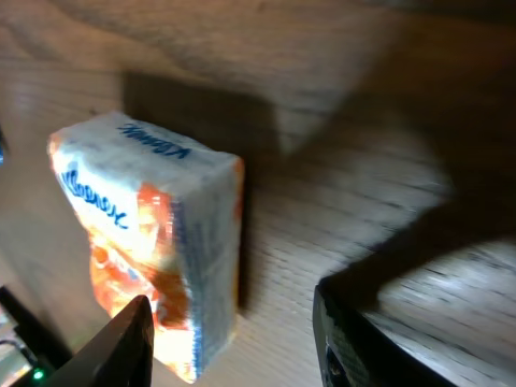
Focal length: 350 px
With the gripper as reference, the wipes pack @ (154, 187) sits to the left.
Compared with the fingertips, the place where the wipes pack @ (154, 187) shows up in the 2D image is higher.
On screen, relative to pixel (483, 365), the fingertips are higher.
